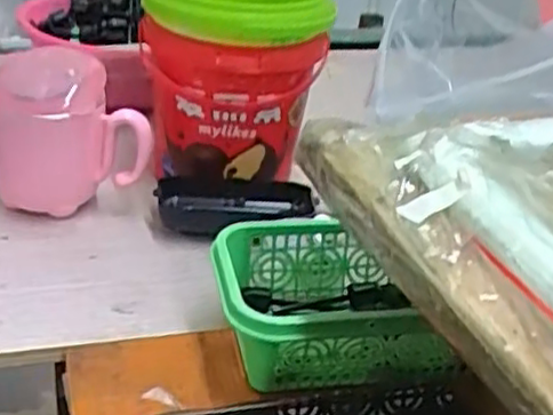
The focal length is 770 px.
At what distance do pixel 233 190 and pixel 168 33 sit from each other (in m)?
0.118

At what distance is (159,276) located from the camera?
1.575 ft

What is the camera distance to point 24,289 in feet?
1.507

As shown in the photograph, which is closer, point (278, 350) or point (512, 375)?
point (512, 375)

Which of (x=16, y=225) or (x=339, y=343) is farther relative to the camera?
(x=16, y=225)

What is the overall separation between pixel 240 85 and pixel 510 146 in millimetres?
216

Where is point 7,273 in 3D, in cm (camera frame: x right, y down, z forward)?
(-16.4, 4.0, 46.3)

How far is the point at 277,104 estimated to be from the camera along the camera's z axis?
52.8 centimetres

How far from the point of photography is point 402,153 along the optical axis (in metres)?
0.328

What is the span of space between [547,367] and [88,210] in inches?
14.90

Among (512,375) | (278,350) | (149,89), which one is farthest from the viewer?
(149,89)

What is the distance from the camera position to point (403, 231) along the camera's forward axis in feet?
0.973

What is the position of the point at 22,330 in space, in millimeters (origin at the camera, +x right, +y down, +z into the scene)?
(-142, 69, 426)

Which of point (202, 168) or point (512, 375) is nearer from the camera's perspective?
point (512, 375)

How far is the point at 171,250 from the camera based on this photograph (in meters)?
0.504

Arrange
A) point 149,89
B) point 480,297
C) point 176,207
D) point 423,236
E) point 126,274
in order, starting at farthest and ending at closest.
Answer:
point 149,89 > point 176,207 > point 126,274 > point 423,236 > point 480,297

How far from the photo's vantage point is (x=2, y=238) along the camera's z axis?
0.495 m

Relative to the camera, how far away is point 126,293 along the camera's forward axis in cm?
46.2

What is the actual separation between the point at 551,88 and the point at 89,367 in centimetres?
29.9

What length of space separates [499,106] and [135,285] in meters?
0.238

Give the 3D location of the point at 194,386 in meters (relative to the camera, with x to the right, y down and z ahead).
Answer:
(-0.043, 0.093, 0.403)

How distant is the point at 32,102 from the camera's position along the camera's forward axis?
46.8cm

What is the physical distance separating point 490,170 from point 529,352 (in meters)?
0.097
